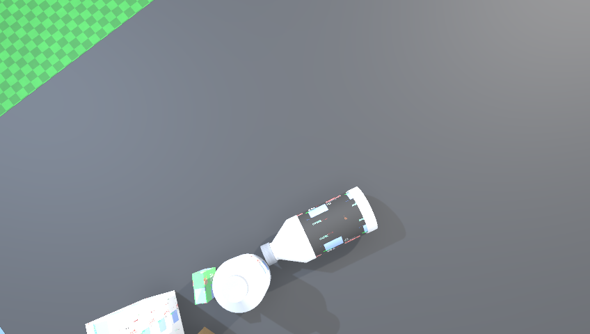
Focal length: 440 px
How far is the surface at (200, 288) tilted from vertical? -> Roughly 90 deg
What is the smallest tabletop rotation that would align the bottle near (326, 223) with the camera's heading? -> Roughly 66 deg
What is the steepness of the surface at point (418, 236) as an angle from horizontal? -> Roughly 0 deg
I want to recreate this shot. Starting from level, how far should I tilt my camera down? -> Roughly 81 deg
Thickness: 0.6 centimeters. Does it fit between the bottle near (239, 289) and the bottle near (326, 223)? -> No
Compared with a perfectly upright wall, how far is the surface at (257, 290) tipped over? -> Roughly 36 deg
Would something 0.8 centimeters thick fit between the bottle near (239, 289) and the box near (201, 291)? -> Yes
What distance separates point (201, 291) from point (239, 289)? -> Roughly 8.1 centimeters
